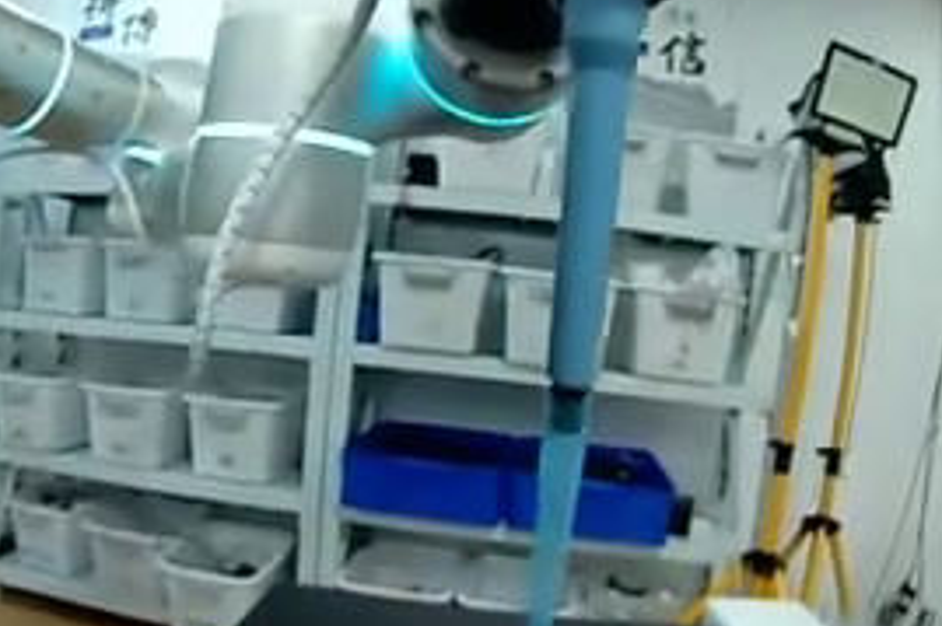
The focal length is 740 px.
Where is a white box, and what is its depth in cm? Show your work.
Pixel: (425, 292)
Edges: (380, 299), (481, 307)
Size in the image = √((481 - 380)² + (307 - 299)²) = 101 px
Physical size ≈ 25.2 cm
Distance = focal length × physical size / size in the image = 740 × 25.2 / 101 = 184.6 cm
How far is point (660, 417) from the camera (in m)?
2.39
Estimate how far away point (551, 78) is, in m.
0.31
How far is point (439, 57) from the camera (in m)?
0.31
